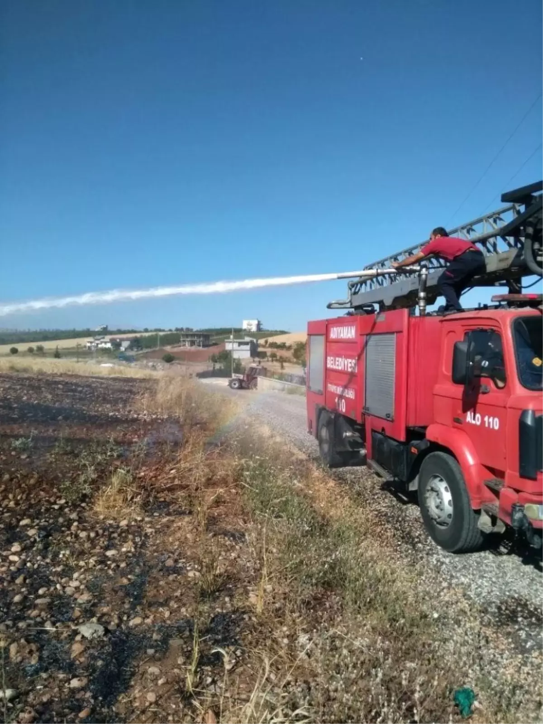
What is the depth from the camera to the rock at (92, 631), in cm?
348.4
